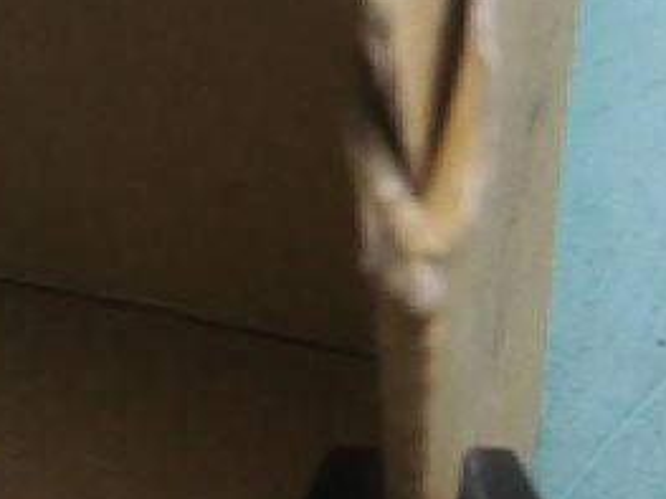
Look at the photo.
From the camera, how far is the point at column 659, row 31 in millimetres? Tell me briefly. Answer: Roughly 317mm.
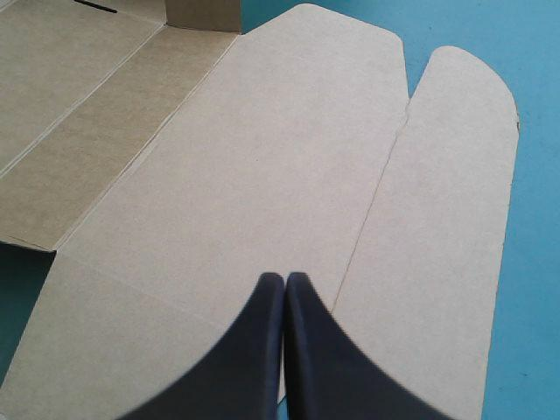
From the camera, how far is the point at column 396, row 349 in millimetres? Tell me briefly. Answer: Roughly 274mm.
